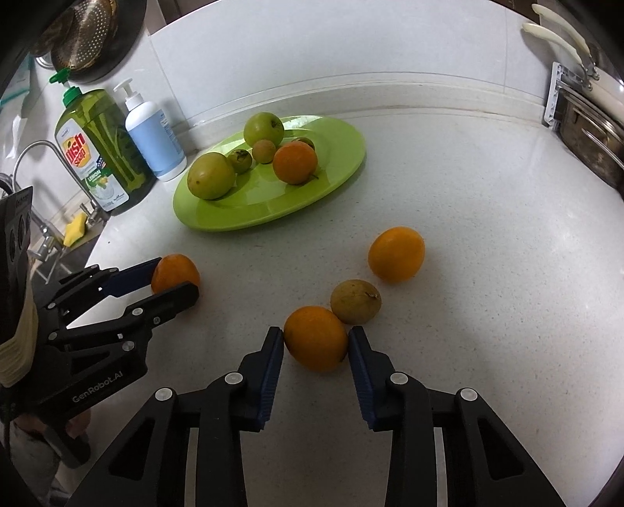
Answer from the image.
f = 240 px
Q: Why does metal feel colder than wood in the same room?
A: Metal conducts heat away from your hand faster than wood does.
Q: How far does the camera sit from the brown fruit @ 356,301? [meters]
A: Approximately 0.122 m.
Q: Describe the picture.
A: Black grippers are handling orange fruits on a pale kitchen counter, with more fruit on a plate, soap bottles and cookware around the edges.
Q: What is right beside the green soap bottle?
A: A white pump bottle with a blue label
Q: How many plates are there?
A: One plate
